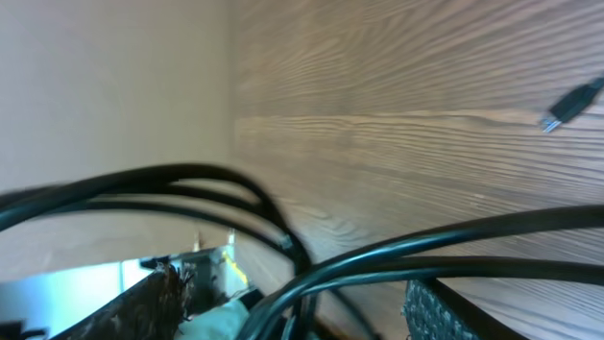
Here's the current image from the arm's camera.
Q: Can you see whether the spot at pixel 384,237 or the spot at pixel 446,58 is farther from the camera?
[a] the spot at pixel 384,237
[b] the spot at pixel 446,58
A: a
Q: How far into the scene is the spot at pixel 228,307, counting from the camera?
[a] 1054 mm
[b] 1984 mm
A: a
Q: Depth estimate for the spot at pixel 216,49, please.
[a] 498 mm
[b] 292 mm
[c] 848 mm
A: c
